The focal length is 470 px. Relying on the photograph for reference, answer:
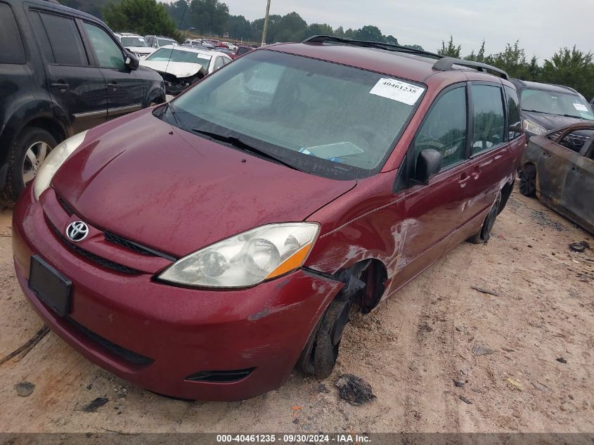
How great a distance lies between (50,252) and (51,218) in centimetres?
22

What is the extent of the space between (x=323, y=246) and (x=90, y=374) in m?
1.38

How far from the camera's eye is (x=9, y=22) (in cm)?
395

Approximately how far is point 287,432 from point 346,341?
91cm

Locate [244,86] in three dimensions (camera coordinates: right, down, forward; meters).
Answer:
(-0.37, -0.96, 3.31)

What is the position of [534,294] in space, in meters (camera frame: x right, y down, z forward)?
(2.21, 0.67, 4.40)

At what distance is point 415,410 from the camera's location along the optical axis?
104 inches

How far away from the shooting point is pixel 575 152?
22.1 feet

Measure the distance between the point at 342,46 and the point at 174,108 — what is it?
4.53 ft

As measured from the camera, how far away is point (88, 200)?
2.30 metres

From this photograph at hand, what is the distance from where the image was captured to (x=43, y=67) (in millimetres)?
4191

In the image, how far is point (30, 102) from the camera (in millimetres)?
3961

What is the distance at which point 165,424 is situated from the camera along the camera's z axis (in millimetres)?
2223

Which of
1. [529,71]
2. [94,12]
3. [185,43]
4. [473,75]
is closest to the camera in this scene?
[473,75]

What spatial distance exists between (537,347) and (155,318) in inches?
115

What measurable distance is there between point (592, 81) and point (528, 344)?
72.0 ft

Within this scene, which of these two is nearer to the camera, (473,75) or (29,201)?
(29,201)

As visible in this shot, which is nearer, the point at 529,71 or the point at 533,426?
the point at 533,426

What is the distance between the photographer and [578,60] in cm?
2152

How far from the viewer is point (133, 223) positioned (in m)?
2.13

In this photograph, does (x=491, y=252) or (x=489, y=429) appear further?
(x=491, y=252)

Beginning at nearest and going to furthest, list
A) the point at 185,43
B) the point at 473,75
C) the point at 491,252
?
1. the point at 473,75
2. the point at 491,252
3. the point at 185,43

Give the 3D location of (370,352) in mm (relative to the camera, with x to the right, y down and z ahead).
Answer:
(473, 841, 3059)
